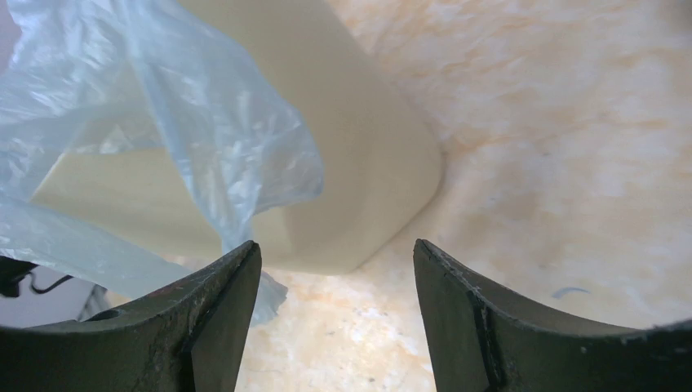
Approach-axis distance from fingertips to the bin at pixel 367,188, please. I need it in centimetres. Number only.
9.9
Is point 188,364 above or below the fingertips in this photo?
Below.
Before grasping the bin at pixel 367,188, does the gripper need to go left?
No.
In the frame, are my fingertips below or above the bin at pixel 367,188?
Below.
